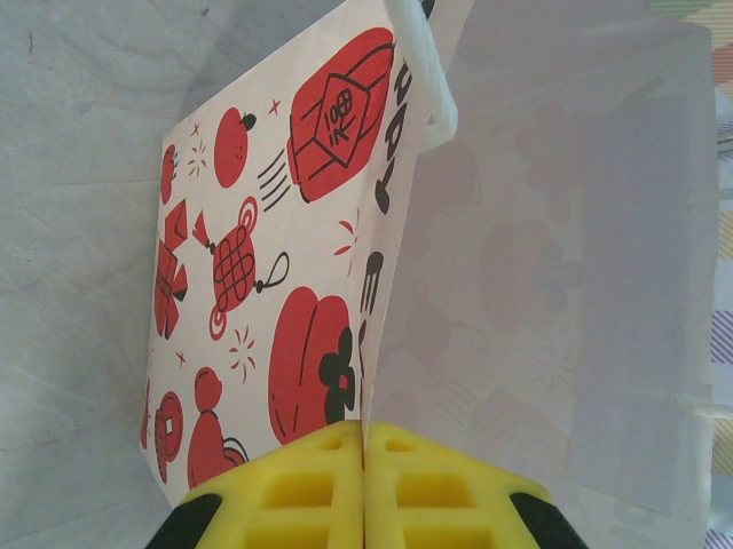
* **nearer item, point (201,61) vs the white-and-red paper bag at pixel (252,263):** The white-and-red paper bag at pixel (252,263).
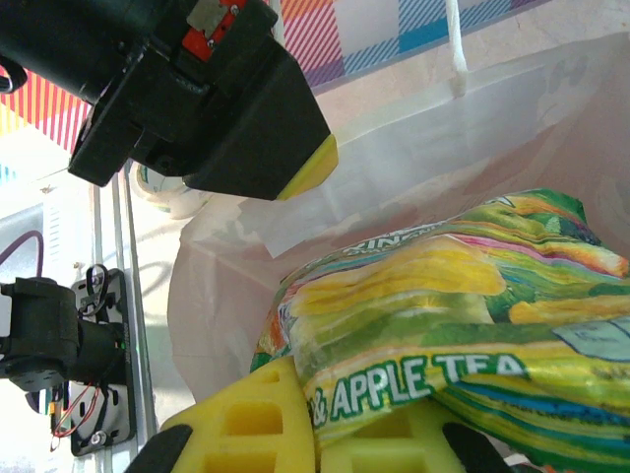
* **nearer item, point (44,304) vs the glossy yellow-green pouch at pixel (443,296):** The glossy yellow-green pouch at pixel (443,296).
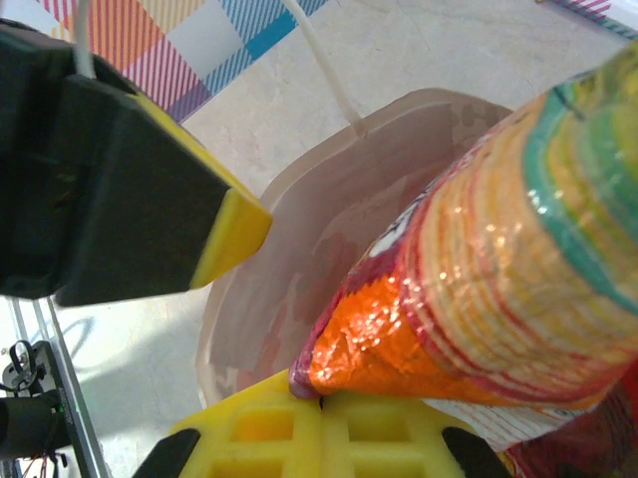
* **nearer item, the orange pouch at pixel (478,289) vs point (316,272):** The orange pouch at pixel (478,289).
